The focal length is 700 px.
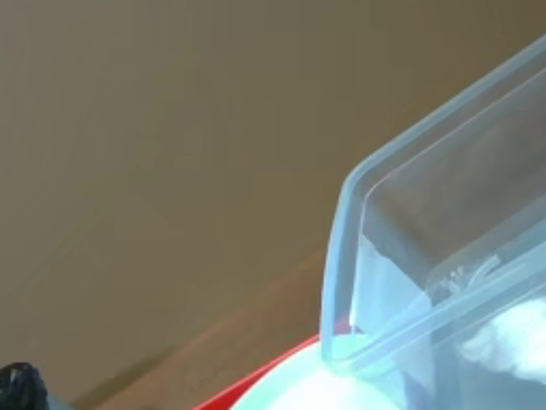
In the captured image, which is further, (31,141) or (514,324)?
(31,141)

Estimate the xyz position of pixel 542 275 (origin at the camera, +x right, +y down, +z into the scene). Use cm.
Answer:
(9.8, 2.6, 24.4)

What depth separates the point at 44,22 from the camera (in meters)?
0.582

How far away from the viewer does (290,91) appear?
0.593m

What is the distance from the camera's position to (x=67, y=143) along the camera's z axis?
24.85 inches

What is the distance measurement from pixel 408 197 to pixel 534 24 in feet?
0.754

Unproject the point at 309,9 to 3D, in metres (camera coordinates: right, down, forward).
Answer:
(0.030, -0.158, 0.559)

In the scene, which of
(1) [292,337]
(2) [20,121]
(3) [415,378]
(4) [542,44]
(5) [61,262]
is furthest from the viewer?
(5) [61,262]

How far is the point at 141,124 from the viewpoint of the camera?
0.617 m

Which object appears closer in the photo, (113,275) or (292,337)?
(292,337)

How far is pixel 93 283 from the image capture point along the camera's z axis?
0.699 meters

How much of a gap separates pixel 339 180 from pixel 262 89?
0.355 feet

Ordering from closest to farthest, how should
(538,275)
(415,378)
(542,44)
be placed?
(538,275) < (415,378) < (542,44)

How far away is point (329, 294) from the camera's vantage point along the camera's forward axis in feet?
1.096

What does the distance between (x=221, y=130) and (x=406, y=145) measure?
23.8cm

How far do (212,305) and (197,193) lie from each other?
0.121 meters

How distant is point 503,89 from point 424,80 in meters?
0.195

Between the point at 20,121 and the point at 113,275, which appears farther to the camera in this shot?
the point at 113,275

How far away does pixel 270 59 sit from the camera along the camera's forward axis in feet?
1.909

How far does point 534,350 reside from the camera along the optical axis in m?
0.309

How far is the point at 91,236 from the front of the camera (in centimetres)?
67.4

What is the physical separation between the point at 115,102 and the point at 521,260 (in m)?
0.439

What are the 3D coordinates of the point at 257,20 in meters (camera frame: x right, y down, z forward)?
(-0.011, -0.150, 0.567)
